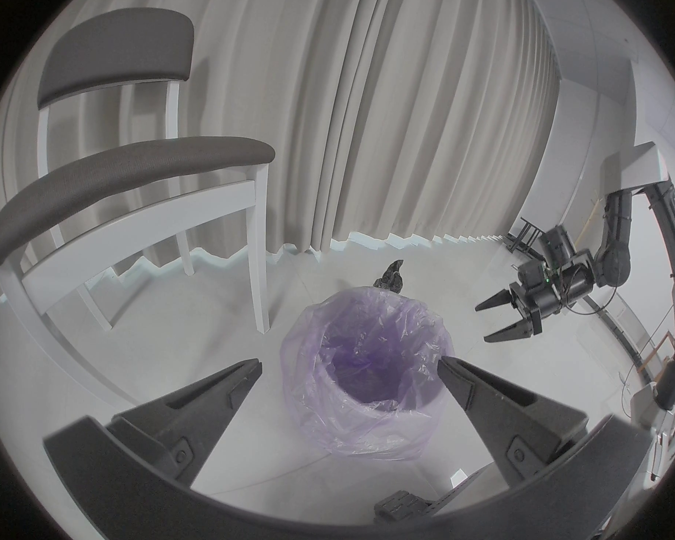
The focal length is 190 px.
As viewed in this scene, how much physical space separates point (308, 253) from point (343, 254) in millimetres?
167

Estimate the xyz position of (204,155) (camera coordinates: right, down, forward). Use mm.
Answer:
(-140, -119, 155)

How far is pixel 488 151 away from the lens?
100.5cm

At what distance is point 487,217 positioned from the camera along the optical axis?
1529mm

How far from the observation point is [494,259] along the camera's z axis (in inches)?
53.65

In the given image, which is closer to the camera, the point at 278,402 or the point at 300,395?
the point at 300,395

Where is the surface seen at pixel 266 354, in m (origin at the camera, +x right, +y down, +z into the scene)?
(-0.181, 0.215, 0.448)

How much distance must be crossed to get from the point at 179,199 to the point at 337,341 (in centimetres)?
28.9

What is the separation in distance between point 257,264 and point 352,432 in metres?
0.320

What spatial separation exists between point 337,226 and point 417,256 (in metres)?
0.520

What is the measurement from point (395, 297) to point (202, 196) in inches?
13.80

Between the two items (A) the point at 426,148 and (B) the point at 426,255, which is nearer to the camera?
(A) the point at 426,148

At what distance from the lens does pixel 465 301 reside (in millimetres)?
791

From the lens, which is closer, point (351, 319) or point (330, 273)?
point (351, 319)

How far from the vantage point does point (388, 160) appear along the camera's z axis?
0.775 m

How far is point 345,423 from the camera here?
0.184 m

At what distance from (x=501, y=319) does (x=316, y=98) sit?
119.9 centimetres

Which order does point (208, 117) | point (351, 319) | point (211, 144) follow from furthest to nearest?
point (208, 117) > point (351, 319) > point (211, 144)

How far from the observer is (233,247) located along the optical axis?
2.227ft

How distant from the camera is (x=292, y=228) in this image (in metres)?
0.772

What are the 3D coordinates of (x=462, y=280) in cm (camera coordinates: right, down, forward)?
(69.2, 6.2, 94.1)

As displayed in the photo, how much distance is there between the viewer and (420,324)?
0.324m

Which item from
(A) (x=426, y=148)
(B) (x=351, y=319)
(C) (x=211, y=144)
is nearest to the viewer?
(C) (x=211, y=144)
